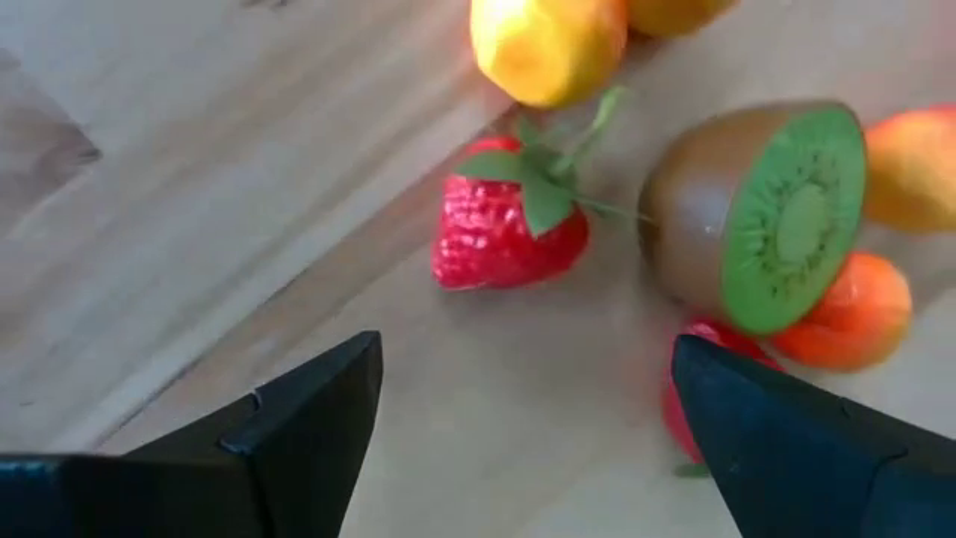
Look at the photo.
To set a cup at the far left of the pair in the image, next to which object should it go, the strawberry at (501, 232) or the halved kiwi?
the strawberry
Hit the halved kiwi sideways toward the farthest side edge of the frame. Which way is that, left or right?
left
